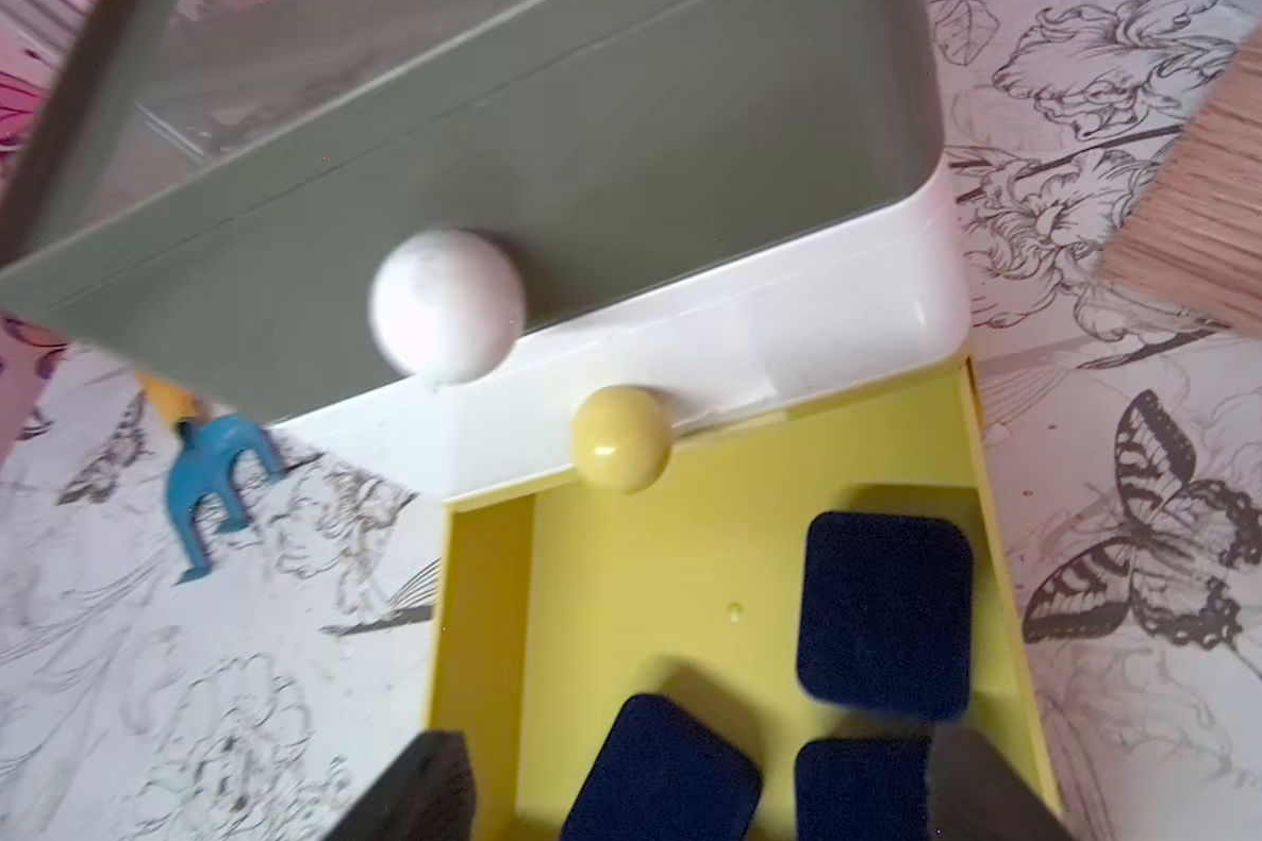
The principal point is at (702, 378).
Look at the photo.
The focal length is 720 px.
xyz of the white ball knob relative to the camera, in inches, axes x right, y up, z backward.

(-1.8, 0.4, -5.3)

